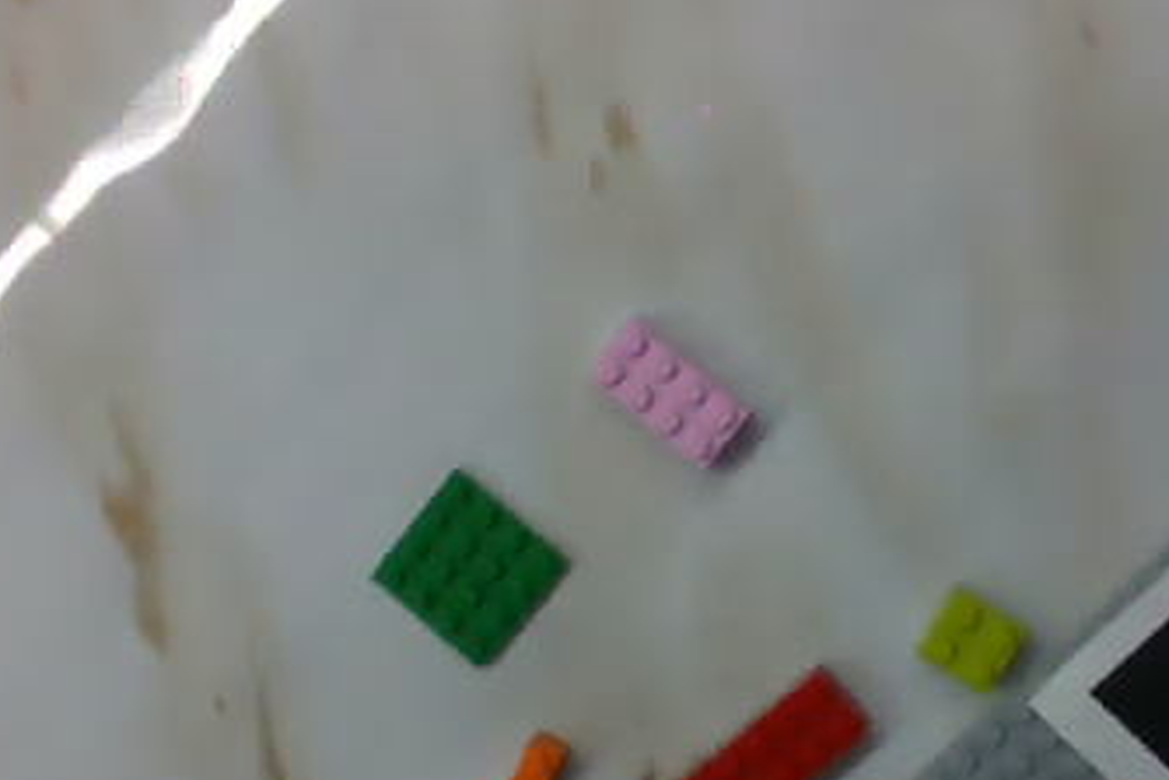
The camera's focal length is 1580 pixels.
For the green brick located at (474, 568), the width is 3 centimeters.
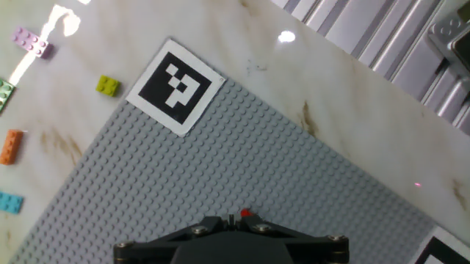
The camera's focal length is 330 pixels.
For the black-and-white corner marker located at (178, 83), the width is 7 centimeters.
